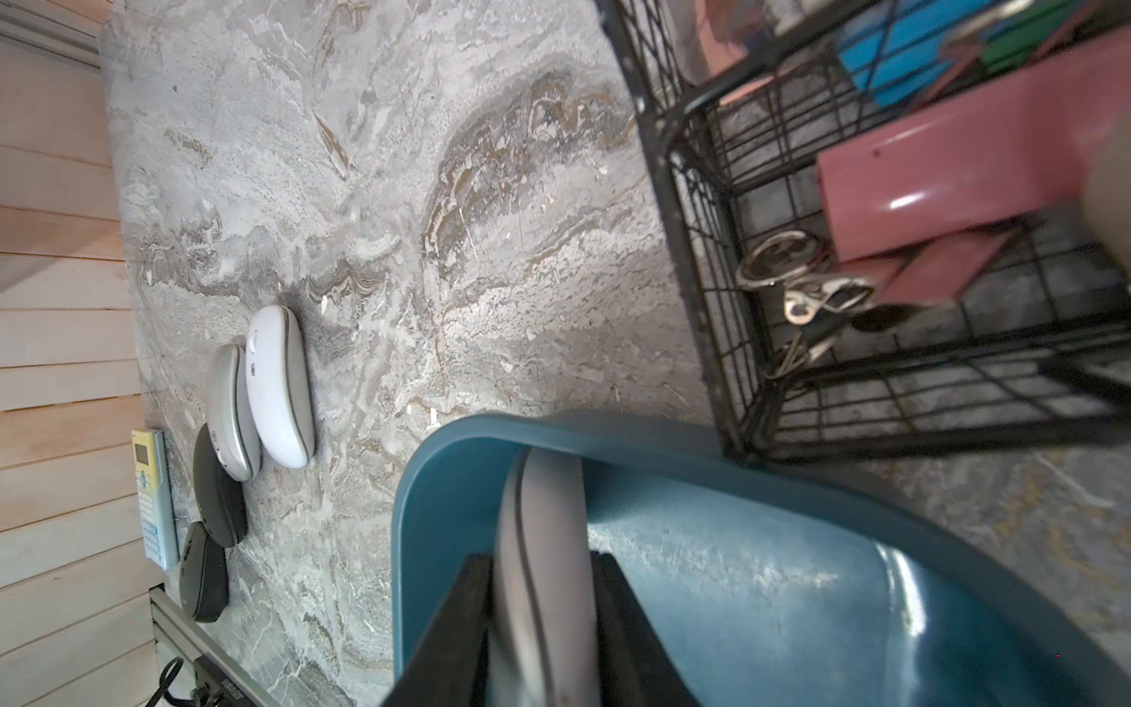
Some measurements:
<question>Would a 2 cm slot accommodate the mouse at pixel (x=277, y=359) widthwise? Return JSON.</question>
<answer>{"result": false}</answer>
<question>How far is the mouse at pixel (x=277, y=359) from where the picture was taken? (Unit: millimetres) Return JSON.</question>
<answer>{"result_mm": 266}</answer>
